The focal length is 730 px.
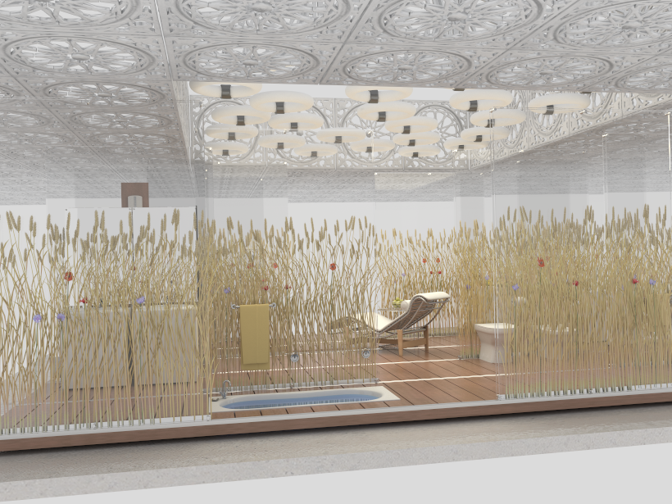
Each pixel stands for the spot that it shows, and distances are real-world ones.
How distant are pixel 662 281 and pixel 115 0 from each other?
5.24m

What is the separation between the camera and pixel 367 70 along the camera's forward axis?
585 cm

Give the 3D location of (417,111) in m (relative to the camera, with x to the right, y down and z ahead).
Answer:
(1.44, -2.49, 12.81)

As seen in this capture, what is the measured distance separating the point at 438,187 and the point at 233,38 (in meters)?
6.98

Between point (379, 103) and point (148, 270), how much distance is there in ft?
12.3

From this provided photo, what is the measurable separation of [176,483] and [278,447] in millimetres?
843

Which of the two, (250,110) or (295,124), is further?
(295,124)

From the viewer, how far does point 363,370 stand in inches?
293

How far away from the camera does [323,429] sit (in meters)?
6.25

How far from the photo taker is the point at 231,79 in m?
6.05

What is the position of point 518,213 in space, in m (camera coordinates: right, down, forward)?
(1.63, -0.34, 6.42)

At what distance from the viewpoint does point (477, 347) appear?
8964mm

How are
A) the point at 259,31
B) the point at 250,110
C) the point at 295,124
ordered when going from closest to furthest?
the point at 259,31
the point at 250,110
the point at 295,124

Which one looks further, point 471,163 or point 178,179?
point 471,163

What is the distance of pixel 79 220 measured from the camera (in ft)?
19.0

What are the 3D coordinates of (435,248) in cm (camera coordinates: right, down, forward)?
(158, -5, 1148)

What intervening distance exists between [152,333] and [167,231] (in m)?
0.82

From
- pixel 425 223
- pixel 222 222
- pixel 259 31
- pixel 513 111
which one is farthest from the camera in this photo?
pixel 425 223

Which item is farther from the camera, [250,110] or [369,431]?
[250,110]

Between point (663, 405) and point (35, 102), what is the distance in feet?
20.0

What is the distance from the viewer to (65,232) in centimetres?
577

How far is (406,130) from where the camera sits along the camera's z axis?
9978 millimetres

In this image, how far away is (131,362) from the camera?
5.85 m
